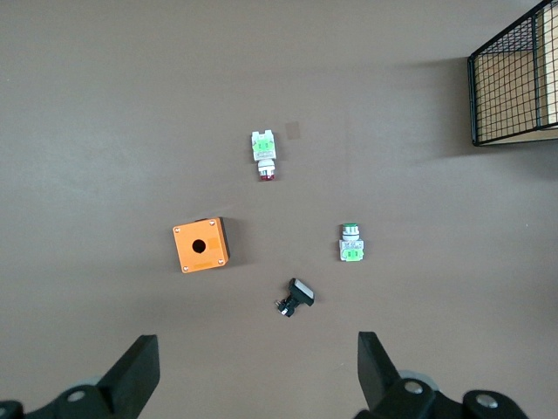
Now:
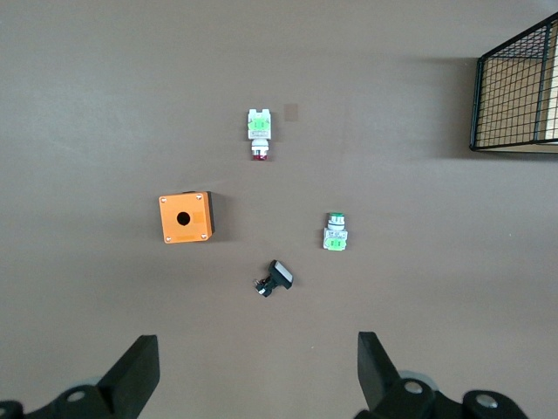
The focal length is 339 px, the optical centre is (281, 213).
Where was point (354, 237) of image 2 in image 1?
[370, 246]
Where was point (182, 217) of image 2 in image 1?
[197, 245]
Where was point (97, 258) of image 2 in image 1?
[116, 297]
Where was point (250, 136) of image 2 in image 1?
[256, 158]
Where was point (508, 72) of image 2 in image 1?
[500, 66]
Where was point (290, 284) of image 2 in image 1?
[312, 300]
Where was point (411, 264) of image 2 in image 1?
[431, 266]
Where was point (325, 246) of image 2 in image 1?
[343, 258]
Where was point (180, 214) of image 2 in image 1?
[195, 242]
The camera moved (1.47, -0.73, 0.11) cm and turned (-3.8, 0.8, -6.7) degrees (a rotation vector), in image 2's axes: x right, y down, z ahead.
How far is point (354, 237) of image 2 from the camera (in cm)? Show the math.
Match in image 1: (370, 246)
Lens distortion: small
With the camera's turn undone = (370, 246) rotated by (3.8, -0.8, 6.7) degrees = (361, 233)
Disparity in x = 361 - 354 = 7 px, too small to triangulate
Depth ≈ 61.1 cm
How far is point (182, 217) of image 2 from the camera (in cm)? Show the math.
Match in image 1: (197, 245)
Lens distortion: small
With the camera's turn undone = (197, 245) rotated by (3.8, -0.8, 6.7) degrees = (190, 212)
Disparity in x = 190 - 182 = 8 px, too small to triangulate
Depth ≈ 55.2 cm
